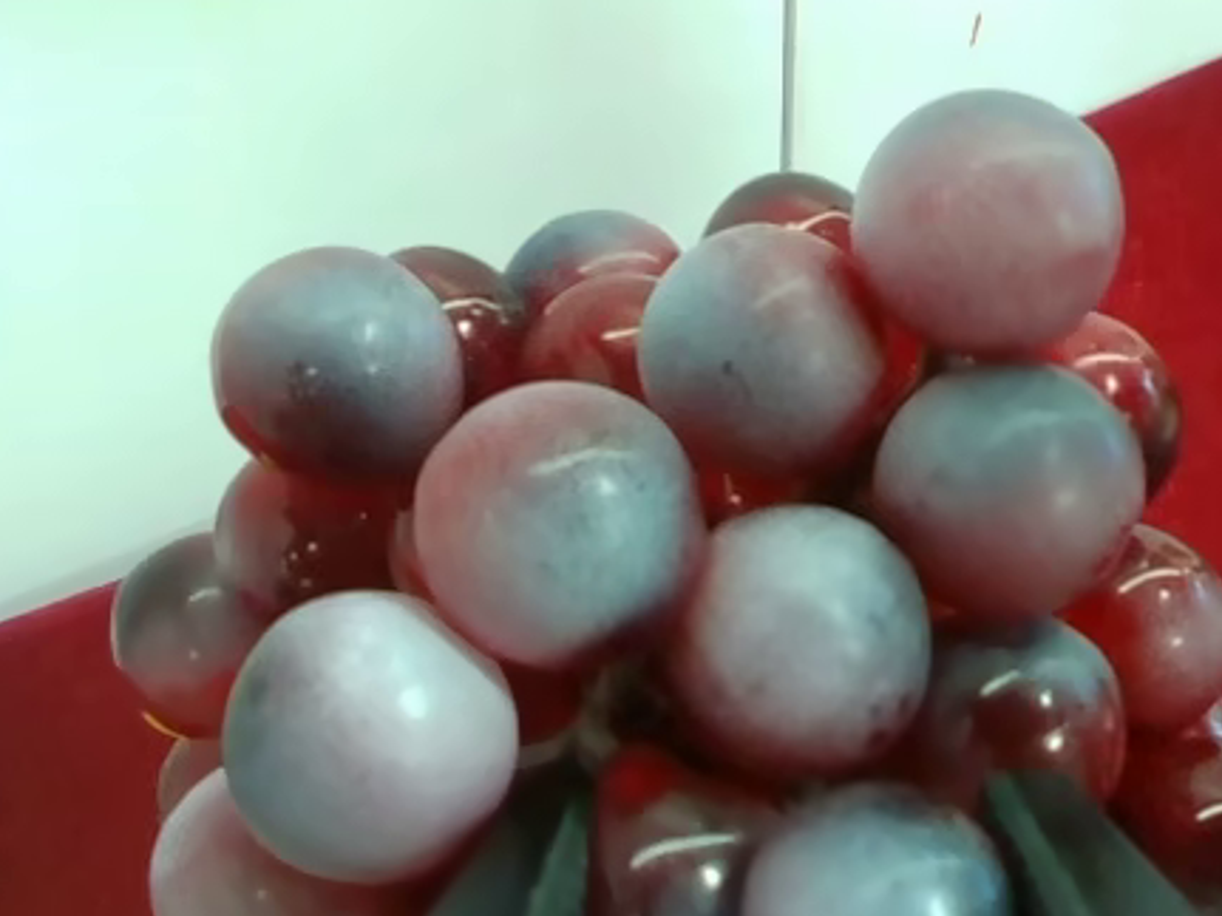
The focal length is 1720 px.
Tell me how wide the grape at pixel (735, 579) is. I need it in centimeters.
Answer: About 1.6 cm.
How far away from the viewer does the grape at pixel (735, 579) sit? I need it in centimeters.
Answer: That's 11.0 cm.
